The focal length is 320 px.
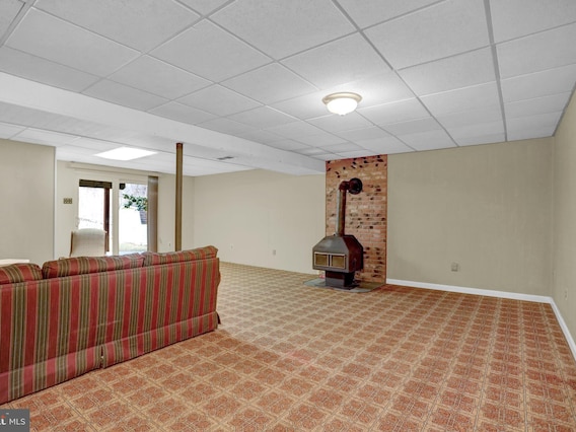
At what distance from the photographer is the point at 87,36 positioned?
2.18m

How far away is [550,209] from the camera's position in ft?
15.5

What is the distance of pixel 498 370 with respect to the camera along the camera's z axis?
8.58ft

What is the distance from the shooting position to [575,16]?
76.1 inches

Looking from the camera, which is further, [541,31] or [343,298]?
[343,298]

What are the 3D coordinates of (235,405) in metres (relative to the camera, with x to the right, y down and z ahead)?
(-0.34, 1.22, 2.08)

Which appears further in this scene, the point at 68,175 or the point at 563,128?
the point at 68,175

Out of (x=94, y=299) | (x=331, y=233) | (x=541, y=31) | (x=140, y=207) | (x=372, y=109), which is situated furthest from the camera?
(x=140, y=207)

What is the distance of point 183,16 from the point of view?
6.46 ft

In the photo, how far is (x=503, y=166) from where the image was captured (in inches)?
198

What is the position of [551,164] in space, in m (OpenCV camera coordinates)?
(3.76, -0.73, 4.68)

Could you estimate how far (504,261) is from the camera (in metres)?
5.02

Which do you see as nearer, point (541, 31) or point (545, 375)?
point (541, 31)

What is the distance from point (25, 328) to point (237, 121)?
2.97m

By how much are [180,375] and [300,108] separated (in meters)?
2.82

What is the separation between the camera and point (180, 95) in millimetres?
3252

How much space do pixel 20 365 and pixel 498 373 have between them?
346 centimetres

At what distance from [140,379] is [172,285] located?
87cm

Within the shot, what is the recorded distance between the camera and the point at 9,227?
4941 mm

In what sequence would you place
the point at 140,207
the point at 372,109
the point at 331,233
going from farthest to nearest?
the point at 140,207 > the point at 331,233 > the point at 372,109

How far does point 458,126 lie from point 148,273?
4.06 m

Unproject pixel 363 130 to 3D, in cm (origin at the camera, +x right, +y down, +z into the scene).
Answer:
(103, -118, 445)

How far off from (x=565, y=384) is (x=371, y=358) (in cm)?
137
